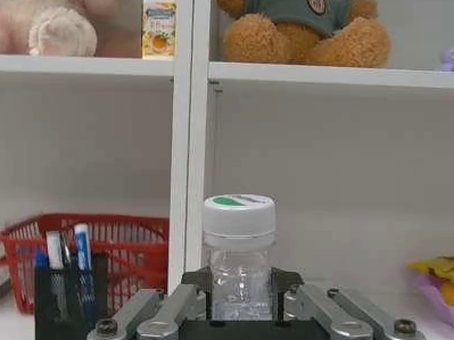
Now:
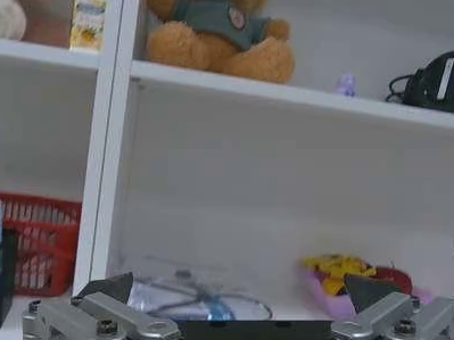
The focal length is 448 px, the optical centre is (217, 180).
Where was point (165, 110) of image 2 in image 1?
[245, 113]
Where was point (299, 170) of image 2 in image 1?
[399, 163]
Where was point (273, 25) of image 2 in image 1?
[357, 5]
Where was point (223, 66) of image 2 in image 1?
[307, 56]
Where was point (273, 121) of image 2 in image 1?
[365, 112]
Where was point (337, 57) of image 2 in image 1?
[433, 32]
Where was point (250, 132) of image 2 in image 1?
[340, 127]
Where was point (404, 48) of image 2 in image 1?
out of view
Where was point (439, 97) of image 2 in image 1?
out of view
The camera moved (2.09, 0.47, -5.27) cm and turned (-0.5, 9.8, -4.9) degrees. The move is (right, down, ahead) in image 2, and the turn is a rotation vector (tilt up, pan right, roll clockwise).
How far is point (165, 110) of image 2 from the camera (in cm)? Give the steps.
Match in image 1: (245, 113)
Lens distortion: small
Corrected for the turn = (245, 113) rotated by (0.5, -9.8, 4.9) degrees = (174, 108)
Shift in x = 174 - 165 = 9 px, too small to triangulate
Depth by eye: about 78.4 cm
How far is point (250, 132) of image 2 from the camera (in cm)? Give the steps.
Match in image 1: (340, 127)
Lens distortion: small
Corrected for the turn = (340, 127) rotated by (0.5, -9.8, 4.9) degrees = (265, 132)
Shift in x = 265 - 250 = 15 px
Pixels from centre = 265 - 217 = 48 px
Depth = (focal length * move right - pixels from centre * move ahead) / shift = (448 * 2.09 - 48 * (-5.27)) / 15 = (936.32 - (-252.96)) / 15 = 1189.28 / 15 = 79.3 cm
